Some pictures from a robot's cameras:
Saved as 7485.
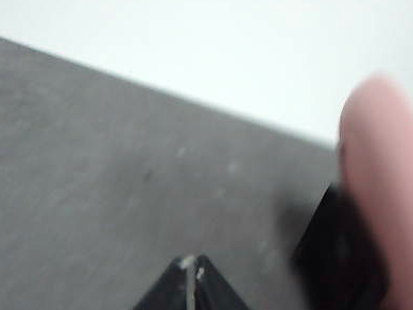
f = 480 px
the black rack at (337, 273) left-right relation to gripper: right
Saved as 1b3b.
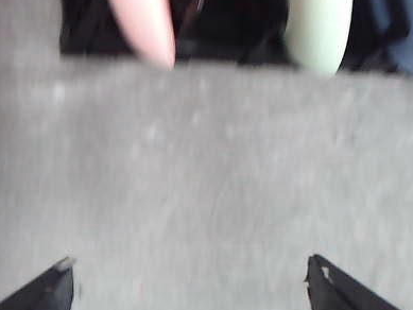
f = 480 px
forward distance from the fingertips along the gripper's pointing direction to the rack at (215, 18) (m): 0.34
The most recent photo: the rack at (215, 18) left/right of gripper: right
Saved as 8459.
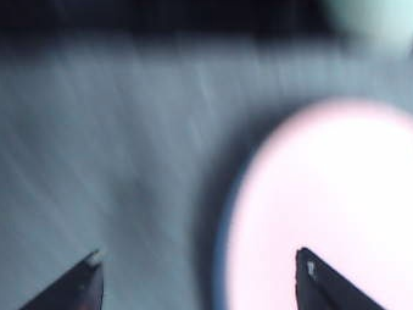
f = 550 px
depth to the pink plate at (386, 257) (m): 0.32
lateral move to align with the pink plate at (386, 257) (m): right: 0.11
